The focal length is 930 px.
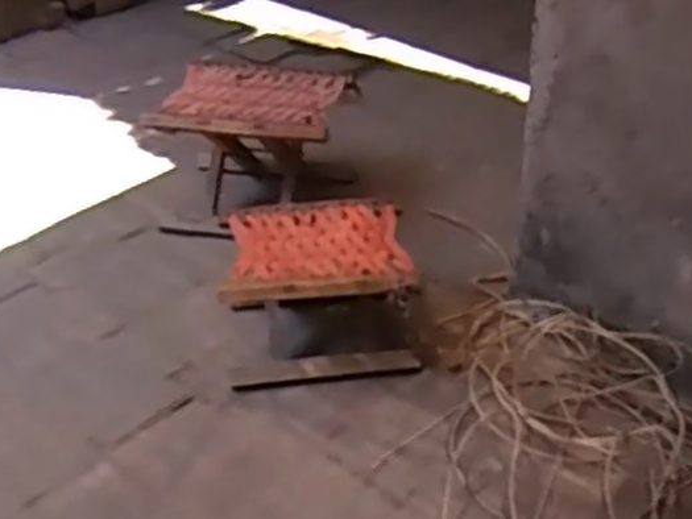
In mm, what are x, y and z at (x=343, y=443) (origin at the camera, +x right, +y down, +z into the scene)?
(-4, 262, 1334)

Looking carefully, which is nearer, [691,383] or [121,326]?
[691,383]

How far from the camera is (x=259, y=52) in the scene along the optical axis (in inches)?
103.94

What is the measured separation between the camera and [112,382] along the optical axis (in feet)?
4.791

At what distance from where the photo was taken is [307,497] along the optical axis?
1236mm

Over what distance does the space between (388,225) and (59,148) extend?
0.951m

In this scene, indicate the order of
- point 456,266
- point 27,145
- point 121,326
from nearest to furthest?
point 121,326
point 456,266
point 27,145

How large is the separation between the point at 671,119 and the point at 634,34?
124 mm

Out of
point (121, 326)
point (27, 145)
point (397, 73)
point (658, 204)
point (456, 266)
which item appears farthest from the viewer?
point (397, 73)

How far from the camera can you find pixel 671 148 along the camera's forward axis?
1.259 meters

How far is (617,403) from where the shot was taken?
1420mm

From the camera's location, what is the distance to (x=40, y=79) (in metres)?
2.500

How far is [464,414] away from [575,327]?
0.766ft

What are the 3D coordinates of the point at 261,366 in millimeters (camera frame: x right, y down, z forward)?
(-128, 164, 1430)

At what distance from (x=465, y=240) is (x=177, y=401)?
0.662m

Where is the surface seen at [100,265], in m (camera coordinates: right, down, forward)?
(-0.441, 0.011, 1.708)

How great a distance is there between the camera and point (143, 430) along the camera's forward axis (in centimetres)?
135.6

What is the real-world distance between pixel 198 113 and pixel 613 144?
73.2 centimetres

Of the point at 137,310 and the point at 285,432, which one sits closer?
the point at 285,432

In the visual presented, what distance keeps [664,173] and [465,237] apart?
22.12 inches

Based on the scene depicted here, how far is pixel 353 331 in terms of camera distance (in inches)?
59.56

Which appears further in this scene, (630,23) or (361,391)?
(361,391)

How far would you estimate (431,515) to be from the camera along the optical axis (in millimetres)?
1226
